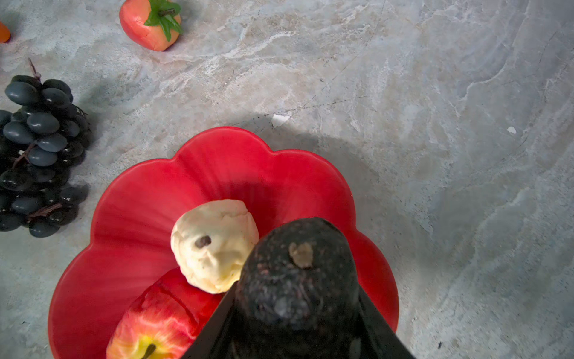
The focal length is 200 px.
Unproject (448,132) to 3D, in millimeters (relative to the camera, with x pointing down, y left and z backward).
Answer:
(-47, -175, -226)

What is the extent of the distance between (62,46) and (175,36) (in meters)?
0.162

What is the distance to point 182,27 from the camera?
0.267 meters

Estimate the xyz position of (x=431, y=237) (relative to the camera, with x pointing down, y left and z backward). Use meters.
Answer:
(0.055, -0.137, -0.199)

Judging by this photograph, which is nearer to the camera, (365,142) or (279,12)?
(365,142)

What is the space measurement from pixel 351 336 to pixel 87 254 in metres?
0.209

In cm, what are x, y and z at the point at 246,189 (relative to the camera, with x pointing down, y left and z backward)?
(1.1, 4.5, -20.1)

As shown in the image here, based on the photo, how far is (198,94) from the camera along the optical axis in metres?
0.245

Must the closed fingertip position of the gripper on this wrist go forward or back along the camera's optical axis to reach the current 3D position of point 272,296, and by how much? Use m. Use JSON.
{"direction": "back", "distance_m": 0.034}

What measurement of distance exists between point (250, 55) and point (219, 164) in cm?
14.6

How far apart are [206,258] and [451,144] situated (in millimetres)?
261

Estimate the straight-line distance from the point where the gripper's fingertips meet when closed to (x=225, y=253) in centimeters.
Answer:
6.4

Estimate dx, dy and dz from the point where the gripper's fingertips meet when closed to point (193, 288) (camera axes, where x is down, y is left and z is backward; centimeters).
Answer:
(2.6, 7.4, -5.4)

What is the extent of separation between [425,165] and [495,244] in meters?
0.094

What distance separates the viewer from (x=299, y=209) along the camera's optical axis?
19.3 centimetres

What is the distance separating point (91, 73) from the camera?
0.256 m

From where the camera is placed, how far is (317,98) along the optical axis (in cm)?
23.9

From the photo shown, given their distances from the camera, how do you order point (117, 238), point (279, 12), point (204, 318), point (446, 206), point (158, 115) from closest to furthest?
point (204, 318) < point (117, 238) < point (446, 206) < point (158, 115) < point (279, 12)

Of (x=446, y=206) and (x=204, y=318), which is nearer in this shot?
(x=204, y=318)

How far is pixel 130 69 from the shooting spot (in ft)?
0.839

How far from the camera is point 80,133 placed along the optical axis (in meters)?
0.225

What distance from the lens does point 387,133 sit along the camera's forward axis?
8.89 inches

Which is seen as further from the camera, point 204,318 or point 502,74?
point 502,74

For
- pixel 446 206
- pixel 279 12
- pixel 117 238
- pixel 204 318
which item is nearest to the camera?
pixel 204 318

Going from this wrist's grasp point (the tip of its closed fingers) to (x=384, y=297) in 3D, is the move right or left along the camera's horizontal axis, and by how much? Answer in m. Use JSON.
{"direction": "right", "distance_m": 0.065}

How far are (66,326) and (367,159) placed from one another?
28.8 cm

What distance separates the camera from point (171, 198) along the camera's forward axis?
0.189 m
